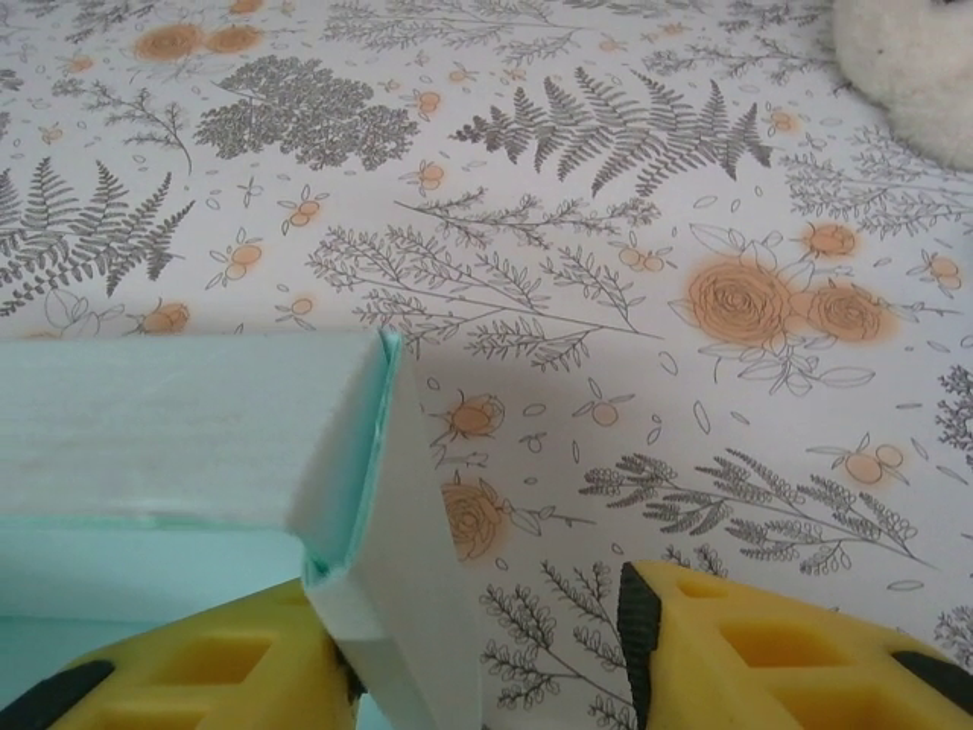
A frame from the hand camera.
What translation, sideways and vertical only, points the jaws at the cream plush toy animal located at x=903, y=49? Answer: 18.6 cm to the right and 8.8 cm up.
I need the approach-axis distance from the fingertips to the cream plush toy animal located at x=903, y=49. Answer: Roughly 22.8 cm.
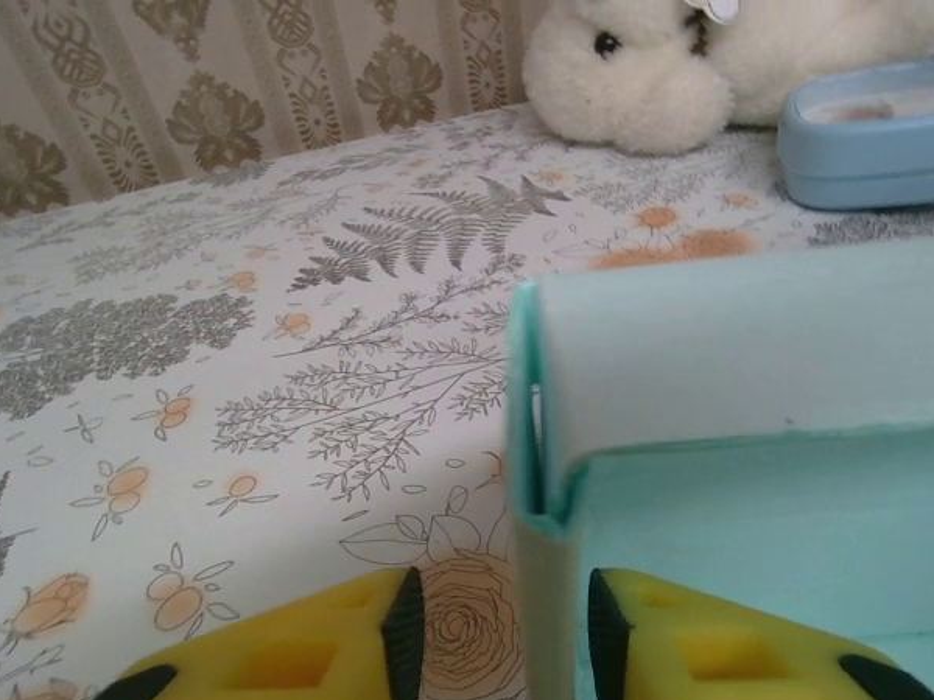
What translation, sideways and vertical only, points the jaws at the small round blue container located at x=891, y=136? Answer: 16.8 cm to the right and 5.1 cm up.
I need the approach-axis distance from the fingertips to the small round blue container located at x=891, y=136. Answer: Roughly 20.8 cm.
